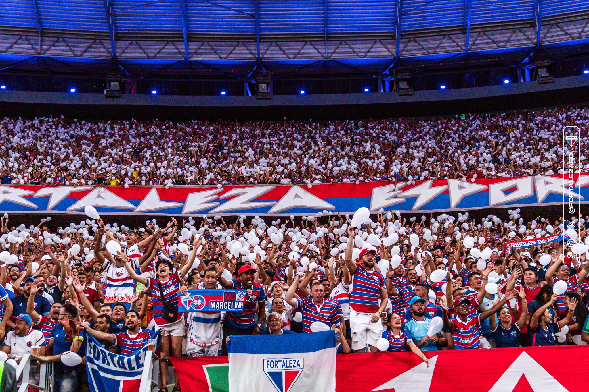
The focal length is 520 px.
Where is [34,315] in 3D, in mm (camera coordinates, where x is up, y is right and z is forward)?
(-1507, -3279, 6602)

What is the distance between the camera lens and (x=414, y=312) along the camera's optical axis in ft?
21.0

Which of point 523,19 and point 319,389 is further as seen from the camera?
point 523,19

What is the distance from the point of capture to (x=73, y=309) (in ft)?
19.7

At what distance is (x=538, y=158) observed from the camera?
17266mm

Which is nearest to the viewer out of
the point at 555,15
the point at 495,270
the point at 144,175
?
the point at 495,270

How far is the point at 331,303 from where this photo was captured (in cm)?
641

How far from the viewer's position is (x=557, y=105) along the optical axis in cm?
2397

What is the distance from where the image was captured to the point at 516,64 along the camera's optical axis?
24.2 metres

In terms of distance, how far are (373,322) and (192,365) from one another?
2.17 metres

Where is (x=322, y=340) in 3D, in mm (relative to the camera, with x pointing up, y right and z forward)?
(-1607, 315, 5824)

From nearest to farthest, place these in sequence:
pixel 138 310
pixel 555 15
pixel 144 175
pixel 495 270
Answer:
pixel 138 310, pixel 495 270, pixel 144 175, pixel 555 15

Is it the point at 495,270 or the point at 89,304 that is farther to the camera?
the point at 495,270

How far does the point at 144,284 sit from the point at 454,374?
13.4 feet

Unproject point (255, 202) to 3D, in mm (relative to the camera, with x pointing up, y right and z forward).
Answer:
(-220, -1284, 17406)

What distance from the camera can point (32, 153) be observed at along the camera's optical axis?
19.6m

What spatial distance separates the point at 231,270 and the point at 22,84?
71.6 feet

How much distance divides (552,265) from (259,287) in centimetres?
432

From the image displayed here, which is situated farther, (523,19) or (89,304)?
(523,19)

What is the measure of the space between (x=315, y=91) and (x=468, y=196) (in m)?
11.2

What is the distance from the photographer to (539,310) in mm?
6391

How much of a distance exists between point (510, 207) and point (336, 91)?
11824 mm

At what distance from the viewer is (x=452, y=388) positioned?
5789 mm
